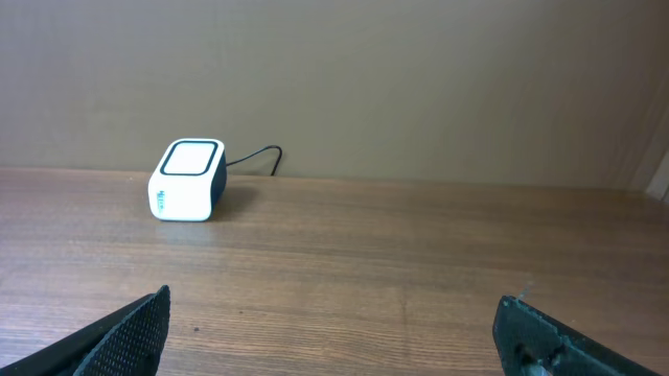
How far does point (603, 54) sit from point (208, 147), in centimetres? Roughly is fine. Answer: 64 centimetres.
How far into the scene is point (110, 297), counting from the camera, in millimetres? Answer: 352 millimetres.
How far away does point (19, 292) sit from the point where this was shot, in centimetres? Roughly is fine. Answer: 35 centimetres.
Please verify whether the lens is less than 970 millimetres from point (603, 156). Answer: Yes.
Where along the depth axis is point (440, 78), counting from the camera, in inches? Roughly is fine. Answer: 22 inches.
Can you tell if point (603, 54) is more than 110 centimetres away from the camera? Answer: No.
